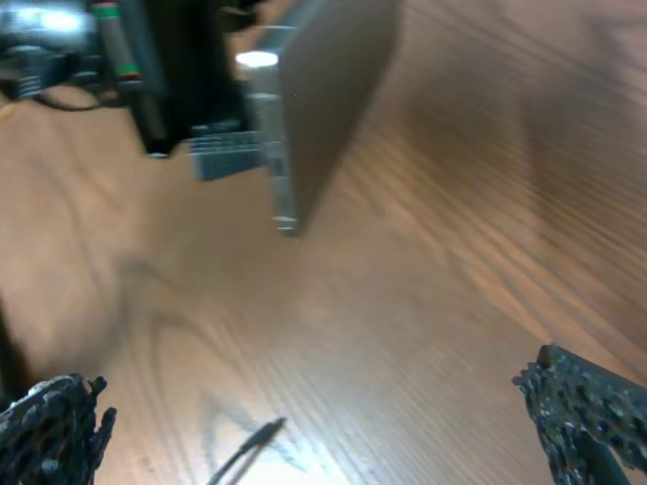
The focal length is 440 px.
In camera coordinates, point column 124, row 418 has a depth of 38.9 cm.
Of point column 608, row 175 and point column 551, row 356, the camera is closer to point column 551, row 356.
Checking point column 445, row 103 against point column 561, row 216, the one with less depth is point column 561, row 216.
